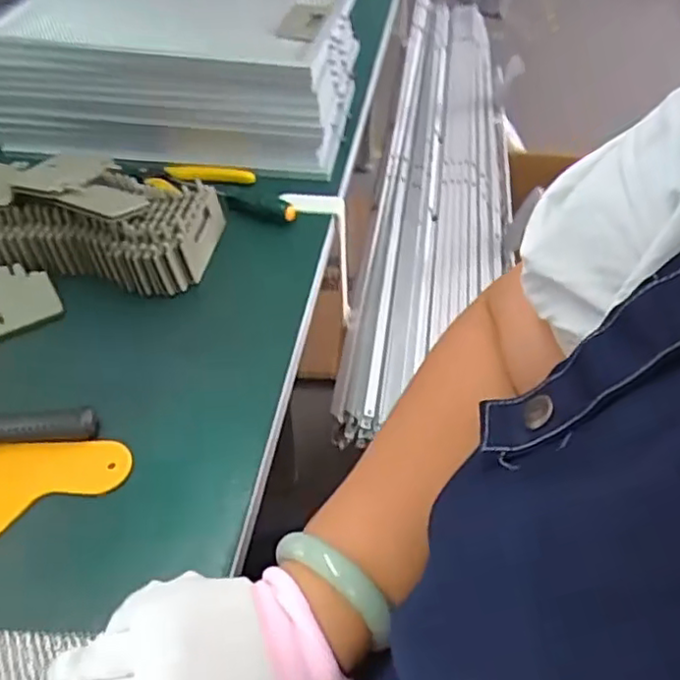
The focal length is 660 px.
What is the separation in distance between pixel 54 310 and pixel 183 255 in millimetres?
105

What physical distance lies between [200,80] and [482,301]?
0.354 metres

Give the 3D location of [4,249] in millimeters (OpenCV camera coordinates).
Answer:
(-262, -71, 516)

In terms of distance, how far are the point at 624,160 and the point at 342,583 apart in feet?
0.740

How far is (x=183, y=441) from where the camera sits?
579mm

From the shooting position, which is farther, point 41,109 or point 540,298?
point 41,109

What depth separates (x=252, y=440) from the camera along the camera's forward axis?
60.7cm

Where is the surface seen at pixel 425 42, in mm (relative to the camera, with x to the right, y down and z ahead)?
(154, -534, 1174)

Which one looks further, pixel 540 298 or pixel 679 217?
pixel 540 298

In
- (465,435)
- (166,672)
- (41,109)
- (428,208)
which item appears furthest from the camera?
(428,208)

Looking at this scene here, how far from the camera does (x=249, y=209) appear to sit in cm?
56.9

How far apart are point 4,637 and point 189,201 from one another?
0.324 meters

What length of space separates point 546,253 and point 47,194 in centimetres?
39.2

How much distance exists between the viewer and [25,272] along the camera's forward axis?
0.514m

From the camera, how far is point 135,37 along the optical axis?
88.4 centimetres

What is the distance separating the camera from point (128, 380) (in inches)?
21.38

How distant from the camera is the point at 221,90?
584 mm

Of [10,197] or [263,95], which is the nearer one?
[10,197]

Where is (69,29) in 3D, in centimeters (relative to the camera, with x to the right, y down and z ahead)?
(-38.1, -43.7, 92.4)

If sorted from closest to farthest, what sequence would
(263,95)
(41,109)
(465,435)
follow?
1. (465,435)
2. (263,95)
3. (41,109)

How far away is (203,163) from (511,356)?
39.2 cm

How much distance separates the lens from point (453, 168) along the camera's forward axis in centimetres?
93.3

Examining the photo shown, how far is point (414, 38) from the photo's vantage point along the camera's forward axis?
3.832ft
